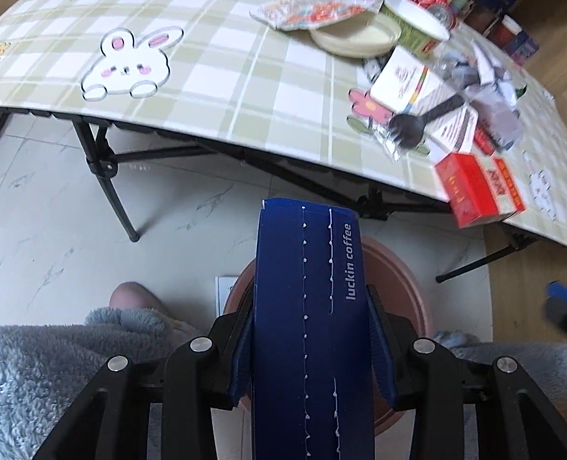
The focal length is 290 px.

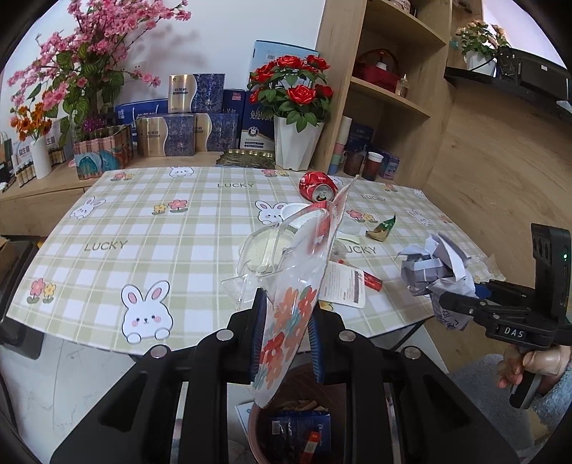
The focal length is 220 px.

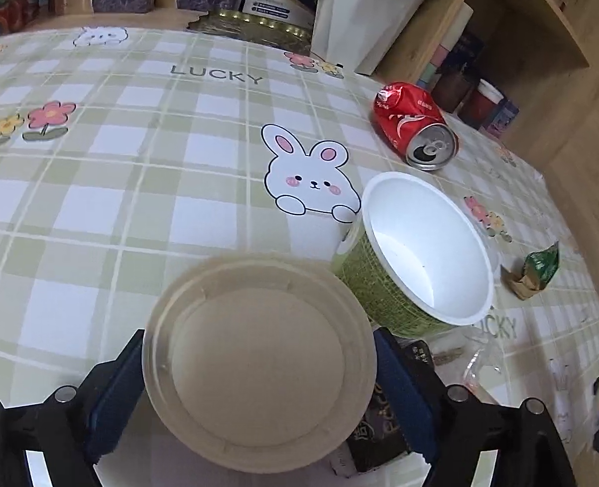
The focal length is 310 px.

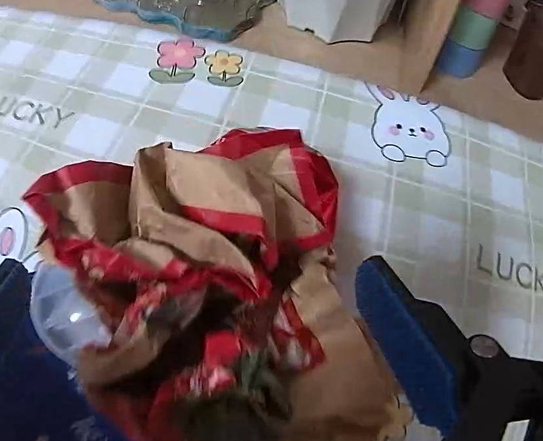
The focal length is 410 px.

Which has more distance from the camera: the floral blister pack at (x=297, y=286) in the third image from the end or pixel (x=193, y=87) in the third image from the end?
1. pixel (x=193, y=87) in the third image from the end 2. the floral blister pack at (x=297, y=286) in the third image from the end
1. pixel (x=193, y=87) in the third image from the end

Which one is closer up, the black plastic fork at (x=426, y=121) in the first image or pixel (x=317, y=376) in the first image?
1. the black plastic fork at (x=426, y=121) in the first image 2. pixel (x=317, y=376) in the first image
2. pixel (x=317, y=376) in the first image

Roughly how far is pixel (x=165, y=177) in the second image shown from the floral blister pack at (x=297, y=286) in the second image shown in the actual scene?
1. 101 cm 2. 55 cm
2. 55 cm

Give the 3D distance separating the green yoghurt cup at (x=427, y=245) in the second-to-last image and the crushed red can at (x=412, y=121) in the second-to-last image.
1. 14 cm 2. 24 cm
1. 14 cm

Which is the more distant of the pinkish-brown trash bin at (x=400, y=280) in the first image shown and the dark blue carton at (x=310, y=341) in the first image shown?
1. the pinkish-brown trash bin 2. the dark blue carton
1. the pinkish-brown trash bin

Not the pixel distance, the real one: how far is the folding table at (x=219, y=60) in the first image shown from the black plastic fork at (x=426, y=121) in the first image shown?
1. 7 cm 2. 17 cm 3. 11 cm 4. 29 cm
2. 17 cm

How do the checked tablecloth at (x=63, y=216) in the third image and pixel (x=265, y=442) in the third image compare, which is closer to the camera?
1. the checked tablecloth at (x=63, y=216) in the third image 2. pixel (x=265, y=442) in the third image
2. pixel (x=265, y=442) in the third image

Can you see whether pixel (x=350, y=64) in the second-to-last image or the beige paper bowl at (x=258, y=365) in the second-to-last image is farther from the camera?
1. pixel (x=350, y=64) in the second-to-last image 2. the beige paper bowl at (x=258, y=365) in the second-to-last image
1. pixel (x=350, y=64) in the second-to-last image

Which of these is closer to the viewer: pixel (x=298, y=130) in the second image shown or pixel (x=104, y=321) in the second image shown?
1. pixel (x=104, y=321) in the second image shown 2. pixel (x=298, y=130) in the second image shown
1. pixel (x=104, y=321) in the second image shown

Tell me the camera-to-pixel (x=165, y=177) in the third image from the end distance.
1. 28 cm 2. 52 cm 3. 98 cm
2. 52 cm

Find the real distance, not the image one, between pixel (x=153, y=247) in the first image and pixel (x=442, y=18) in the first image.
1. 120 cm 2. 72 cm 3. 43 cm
2. 72 cm

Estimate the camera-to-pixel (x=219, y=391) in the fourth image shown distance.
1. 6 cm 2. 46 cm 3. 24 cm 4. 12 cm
4. 12 cm

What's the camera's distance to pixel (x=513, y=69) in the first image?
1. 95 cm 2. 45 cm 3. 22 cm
2. 45 cm

